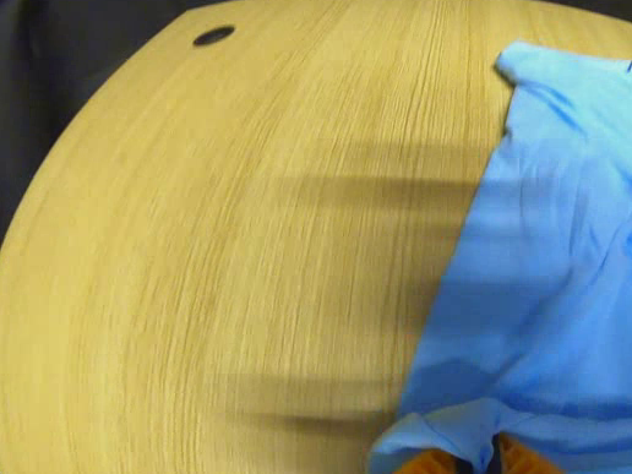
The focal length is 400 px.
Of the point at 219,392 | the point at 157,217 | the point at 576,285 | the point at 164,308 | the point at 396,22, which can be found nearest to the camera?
the point at 576,285

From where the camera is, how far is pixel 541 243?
0.661ft

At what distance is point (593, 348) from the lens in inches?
6.27

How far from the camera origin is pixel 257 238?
0.26 m

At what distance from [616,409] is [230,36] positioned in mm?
608

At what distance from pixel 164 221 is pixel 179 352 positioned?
0.378 feet

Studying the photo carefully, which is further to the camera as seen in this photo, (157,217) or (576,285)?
(157,217)

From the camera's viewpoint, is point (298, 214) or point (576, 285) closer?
point (576, 285)

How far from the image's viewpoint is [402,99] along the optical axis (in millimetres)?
312

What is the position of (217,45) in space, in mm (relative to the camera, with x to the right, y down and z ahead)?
(-163, -284, 467)

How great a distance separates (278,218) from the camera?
0.872 feet

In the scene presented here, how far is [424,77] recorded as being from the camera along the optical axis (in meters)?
0.33

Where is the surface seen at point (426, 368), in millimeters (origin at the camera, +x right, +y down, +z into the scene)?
(53, 76, 183)

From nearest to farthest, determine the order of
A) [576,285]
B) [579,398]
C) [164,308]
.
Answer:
1. [579,398]
2. [576,285]
3. [164,308]

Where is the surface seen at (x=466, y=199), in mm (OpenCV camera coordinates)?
(95, -29, 239)

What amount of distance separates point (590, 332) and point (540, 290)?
39 millimetres

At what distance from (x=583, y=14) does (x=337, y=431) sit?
618 mm

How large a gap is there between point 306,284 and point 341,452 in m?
0.11

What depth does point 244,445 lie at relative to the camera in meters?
0.19

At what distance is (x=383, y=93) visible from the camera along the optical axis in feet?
1.05

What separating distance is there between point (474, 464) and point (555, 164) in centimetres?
22.8

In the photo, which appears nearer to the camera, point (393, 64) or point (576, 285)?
point (576, 285)

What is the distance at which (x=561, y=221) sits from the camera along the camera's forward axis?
20.5 centimetres
